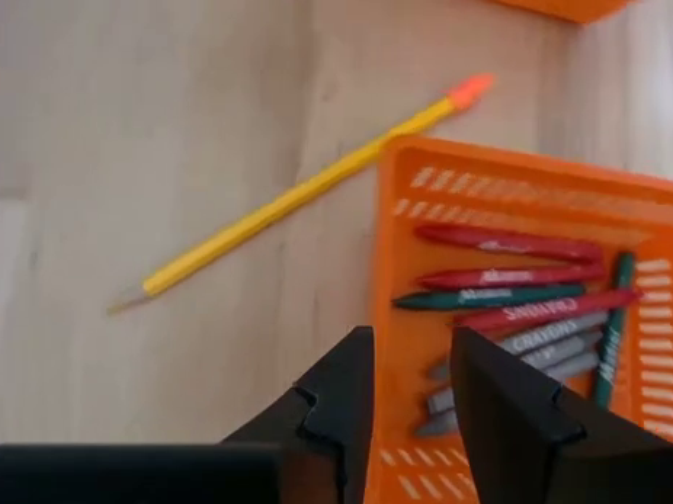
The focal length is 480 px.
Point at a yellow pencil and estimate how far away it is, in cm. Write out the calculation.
Position in the image: (461, 96)
Endpoints: (109, 312), (493, 77)
Size in pixels = sqrt((493 - 109)^2 + (312 - 77)^2) = 450 px
Real size ≈ 18.7 cm
Distance from the camera = focal length * real size / size in pixels = 480 * 18.7 / 450 = 19.9 cm
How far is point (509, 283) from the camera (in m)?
0.200
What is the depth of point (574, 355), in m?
0.204
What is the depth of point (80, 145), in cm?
17.4
